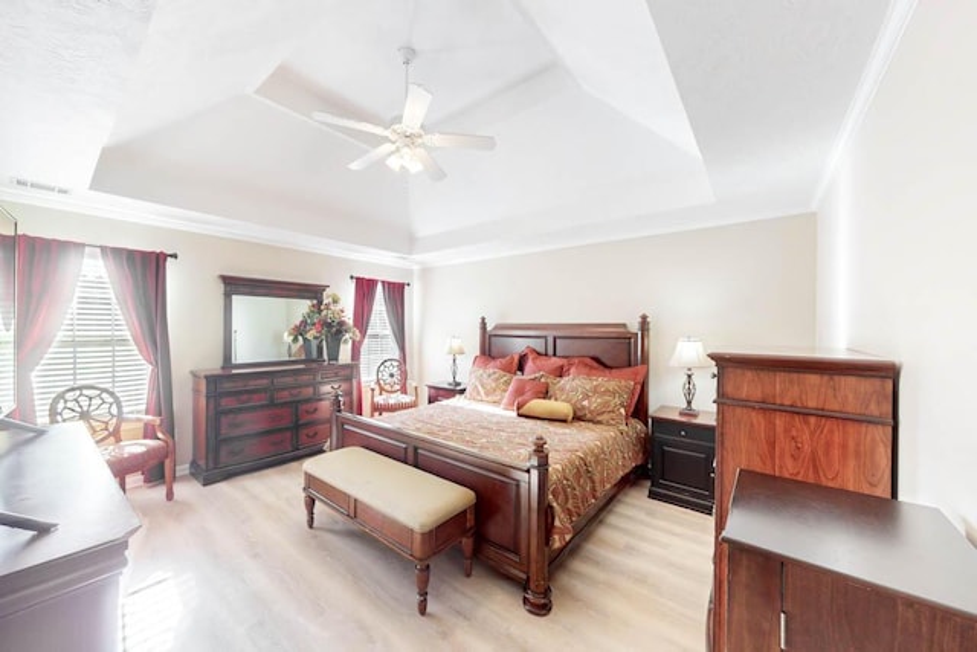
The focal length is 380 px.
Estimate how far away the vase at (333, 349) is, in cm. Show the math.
Edges: (333, 333), (332, 362)
Real size ≈ 35.7 cm
Size in the image = √((333 − 332)² + (362 − 333)²) = 29 px
Distance from the camera = focal length × real size / size in the image = 380 × 35.7 / 29 = 467.8 cm
